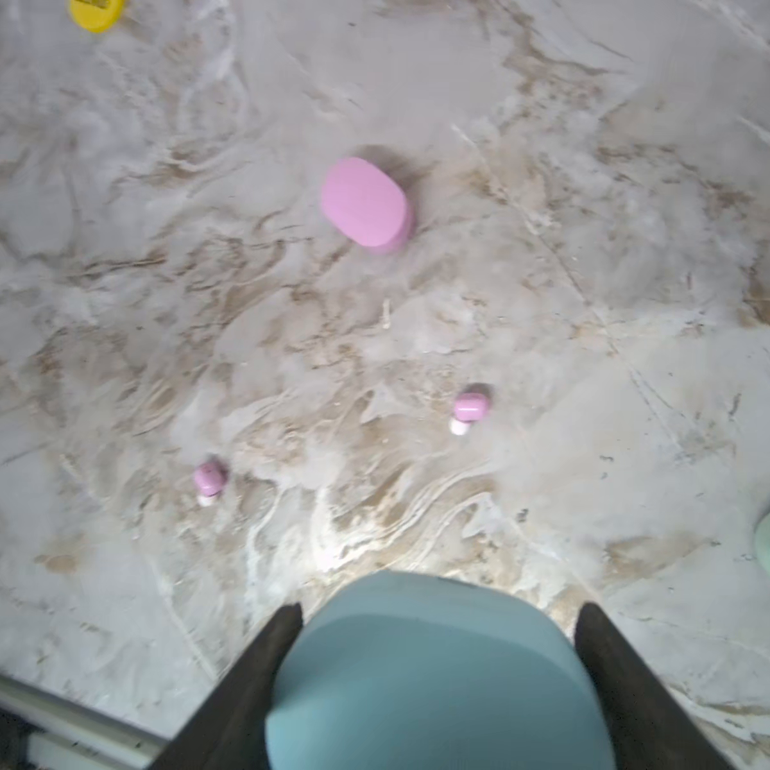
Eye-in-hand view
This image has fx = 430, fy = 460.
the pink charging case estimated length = 2.5 inches
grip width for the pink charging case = 1.6 inches
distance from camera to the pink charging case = 10.2 inches
